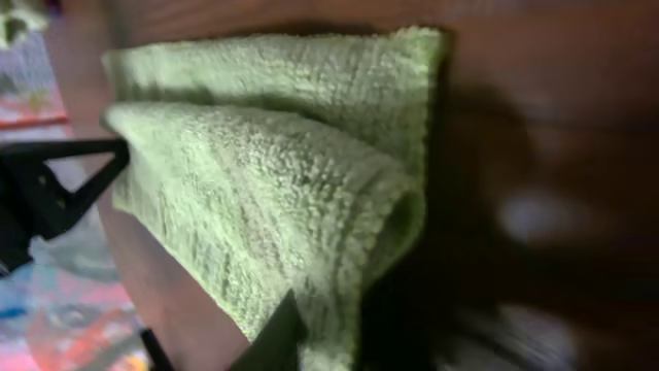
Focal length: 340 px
**Estimate the true distance between the surface at [410, 142] and the cloth at [269, 175]. I need it in millimeters. A rough figure will do. Reply in plain English.**
Straight-line distance, the surface at [410, 142] to the cloth at [269, 175]: 34 mm.

**How far away does the cloth at [269, 175] sit from the point where this was shot, in millimeters? A rough figure will do. Reply in plain English.**
Looking through the camera, the cloth at [269, 175] is about 80 mm away.

**What depth does the camera see the surface at [395, 170] at, in millimeters? A rough figure will do. Reply in plain English.**
Relative to the camera, the surface at [395, 170] sits at a depth of 66 mm.

